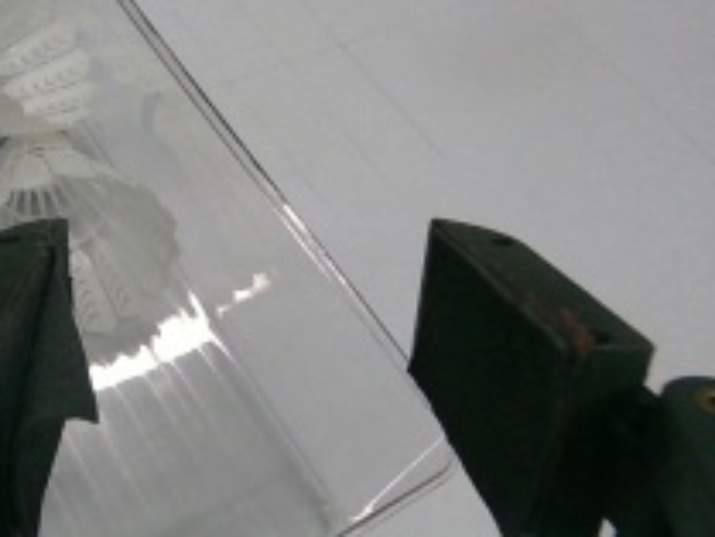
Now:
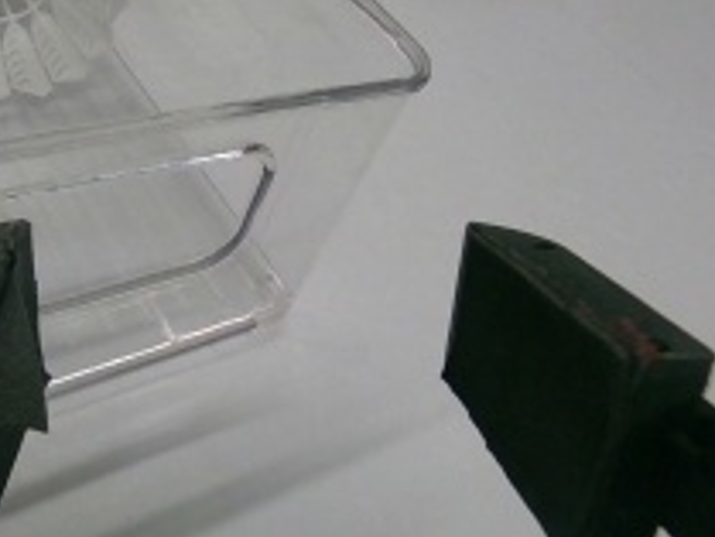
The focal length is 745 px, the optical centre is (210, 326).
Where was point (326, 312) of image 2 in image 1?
[377, 526]
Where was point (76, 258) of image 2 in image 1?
[155, 505]
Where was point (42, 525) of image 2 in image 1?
out of view
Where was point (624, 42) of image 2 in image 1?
[676, 108]
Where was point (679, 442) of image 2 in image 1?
on the gripper
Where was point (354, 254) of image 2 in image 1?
[400, 452]
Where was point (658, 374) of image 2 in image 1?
on the gripper
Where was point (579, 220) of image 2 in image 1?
hidden
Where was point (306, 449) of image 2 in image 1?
out of view
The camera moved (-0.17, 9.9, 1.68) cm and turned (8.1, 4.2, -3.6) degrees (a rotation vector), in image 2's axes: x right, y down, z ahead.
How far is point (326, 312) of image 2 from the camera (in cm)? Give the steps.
In image 1: (377, 526)
Lens distortion: small
Without the rotation = (377, 526) rotated by (-8.1, -4.2, 3.6) degrees = (311, 650)
Disparity in y = 650 - 312 = 338 px
Pixels from centre = 650 - 326 = 324 px
Depth = (focal length × move down - pixels from centre × move ahead) / disparity = (745 × 9.9 - 324 × 1.68) / 338 = (7375.5 - 544.32) / 338 = 6831.18 / 338 = 20.2 cm
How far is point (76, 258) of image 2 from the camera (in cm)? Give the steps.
In image 1: (155, 505)
Lens distortion: small
Without the rotation = (155, 505) rotated by (-8.1, -4.2, 3.6) degrees = (81, 617)
Disparity in y = 617 - 258 = 359 px
Pixels from centre = 617 - 326 = 291 px
Depth = (focal length × move down - pixels from centre × move ahead) / disparity = (745 × 9.9 - 291 × 1.68) / 359 = (7375.5 - 488.88) / 359 = 6886.62 / 359 = 19.2 cm
